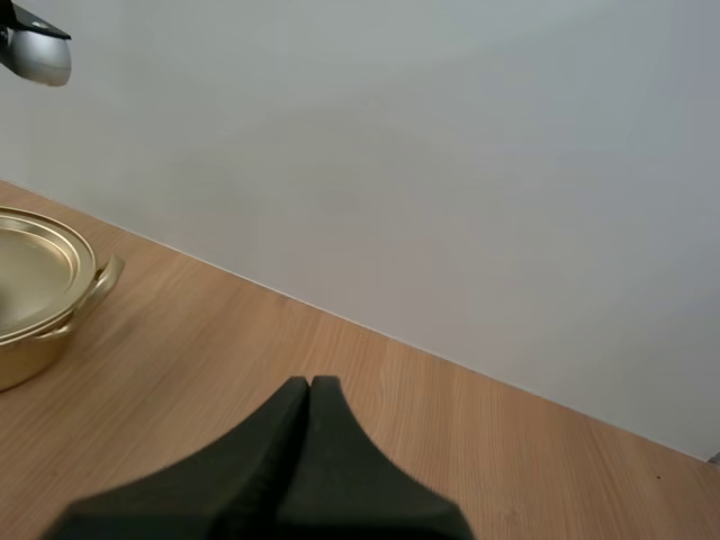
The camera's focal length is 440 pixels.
* **pixel (368, 129) camera range:** 0.396 m
* **camera range to pixel (659, 227):** 0.386 m
* **distance camera to pixel (512, 451):** 0.429 m
* **farther from camera (pixel (39, 316) vs pixel (415, 123)):** Pixel (415, 123)
* **pixel (639, 143) observed depth:** 0.356 m
* **pixel (587, 242) distance from lens:** 0.407 m
